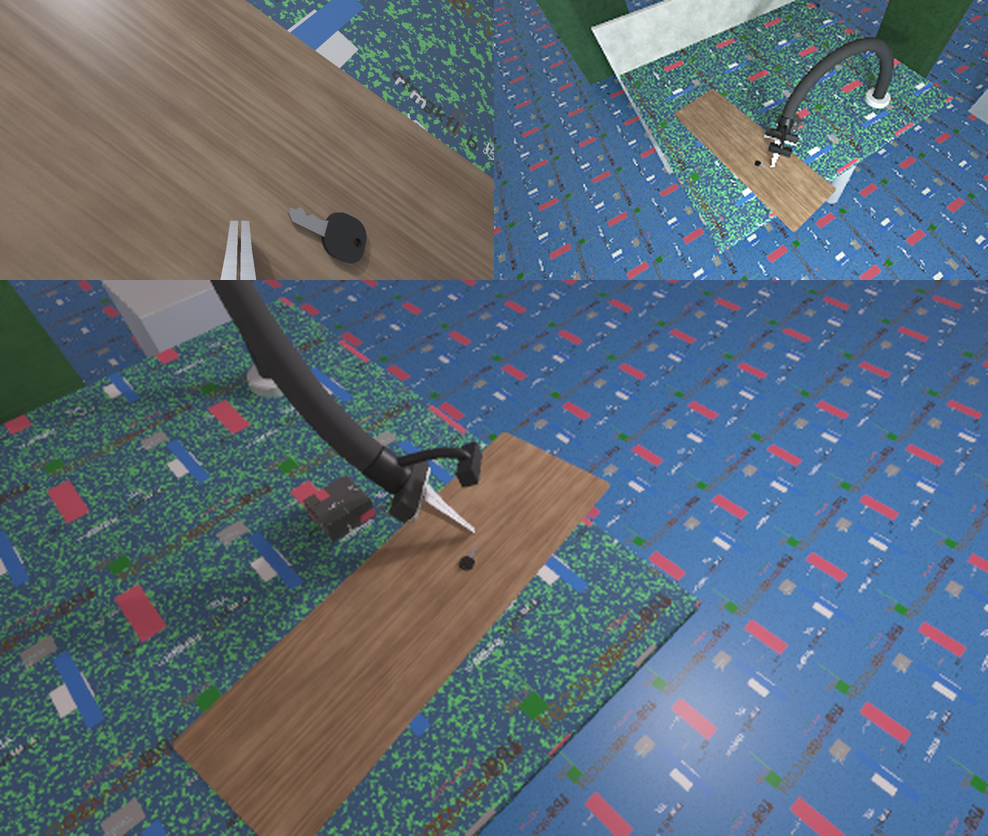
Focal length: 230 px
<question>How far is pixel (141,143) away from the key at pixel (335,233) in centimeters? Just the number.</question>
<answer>9.8</answer>
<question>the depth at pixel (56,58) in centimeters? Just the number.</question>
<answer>10.6</answer>
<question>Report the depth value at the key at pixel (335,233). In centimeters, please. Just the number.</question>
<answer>10.6</answer>
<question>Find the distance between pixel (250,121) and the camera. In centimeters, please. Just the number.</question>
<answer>11.8</answer>
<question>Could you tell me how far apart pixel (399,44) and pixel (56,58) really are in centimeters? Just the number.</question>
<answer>20.7</answer>
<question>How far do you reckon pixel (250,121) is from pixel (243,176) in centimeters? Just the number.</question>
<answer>2.9</answer>
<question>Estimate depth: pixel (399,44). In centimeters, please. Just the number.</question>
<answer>16.2</answer>
